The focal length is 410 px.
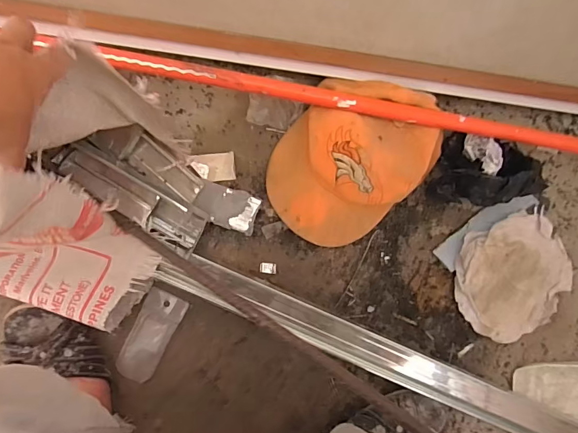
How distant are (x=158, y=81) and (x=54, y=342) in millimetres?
353

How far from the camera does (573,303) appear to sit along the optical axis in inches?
23.89

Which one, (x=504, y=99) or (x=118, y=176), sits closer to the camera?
(x=118, y=176)

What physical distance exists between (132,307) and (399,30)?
1.570ft

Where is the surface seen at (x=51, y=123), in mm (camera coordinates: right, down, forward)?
(-223, -88, 384)

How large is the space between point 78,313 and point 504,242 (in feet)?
1.82

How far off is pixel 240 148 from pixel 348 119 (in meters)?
0.15

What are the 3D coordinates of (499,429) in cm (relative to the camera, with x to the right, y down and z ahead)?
(30.1, 30.4, 57.9)

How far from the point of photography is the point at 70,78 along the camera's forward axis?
388 mm

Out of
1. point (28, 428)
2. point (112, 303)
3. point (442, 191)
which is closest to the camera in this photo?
point (28, 428)

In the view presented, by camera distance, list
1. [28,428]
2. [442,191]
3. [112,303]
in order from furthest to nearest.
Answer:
[442,191] → [112,303] → [28,428]

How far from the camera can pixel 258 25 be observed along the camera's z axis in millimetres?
486

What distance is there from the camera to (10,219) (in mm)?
303

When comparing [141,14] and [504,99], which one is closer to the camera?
[141,14]

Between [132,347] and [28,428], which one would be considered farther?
[132,347]

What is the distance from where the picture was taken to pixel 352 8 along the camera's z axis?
1.510ft

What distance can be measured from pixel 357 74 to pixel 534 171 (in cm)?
24.7

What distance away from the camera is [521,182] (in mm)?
503

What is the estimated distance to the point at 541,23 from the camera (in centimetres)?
46.4

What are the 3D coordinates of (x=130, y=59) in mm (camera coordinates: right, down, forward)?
(-184, -183, 477)

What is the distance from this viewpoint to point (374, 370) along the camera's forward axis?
1.808 ft

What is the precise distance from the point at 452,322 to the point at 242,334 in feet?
1.00

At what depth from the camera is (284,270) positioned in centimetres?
56.3
